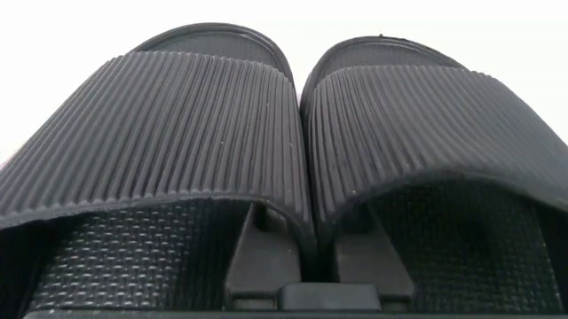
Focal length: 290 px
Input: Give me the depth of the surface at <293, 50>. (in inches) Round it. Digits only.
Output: 9
